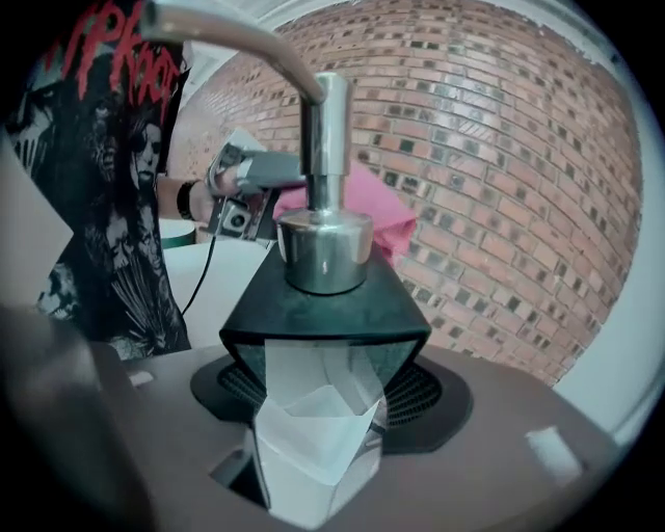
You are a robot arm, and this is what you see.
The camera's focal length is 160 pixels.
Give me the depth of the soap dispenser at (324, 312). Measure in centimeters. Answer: About 6.3 cm from the camera.
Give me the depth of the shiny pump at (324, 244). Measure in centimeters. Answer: About 6.3 cm from the camera.
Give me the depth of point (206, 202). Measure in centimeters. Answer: About 17.1 cm from the camera.
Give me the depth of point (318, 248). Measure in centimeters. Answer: About 6.4 cm from the camera.
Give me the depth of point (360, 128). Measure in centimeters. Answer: About 45.3 cm from the camera.
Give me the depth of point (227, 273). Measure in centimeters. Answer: About 63.8 cm from the camera.
